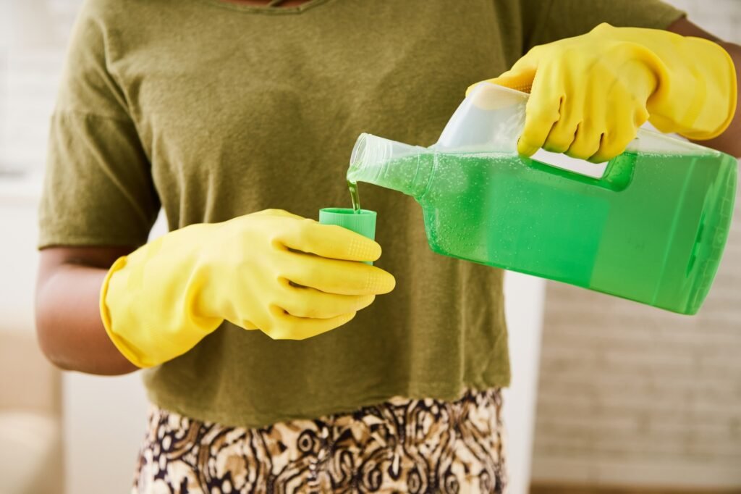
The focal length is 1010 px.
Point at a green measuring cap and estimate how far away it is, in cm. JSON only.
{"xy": [350, 220], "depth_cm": 79.5}
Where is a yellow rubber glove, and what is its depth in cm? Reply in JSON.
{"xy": [238, 282], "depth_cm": 81.1}
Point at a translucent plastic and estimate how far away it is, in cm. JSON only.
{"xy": [564, 206], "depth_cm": 80.3}
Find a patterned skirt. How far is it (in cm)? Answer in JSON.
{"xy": [333, 451], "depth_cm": 93.9}
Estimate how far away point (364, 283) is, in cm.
79.8
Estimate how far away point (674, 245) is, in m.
0.80
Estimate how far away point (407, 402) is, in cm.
95.0
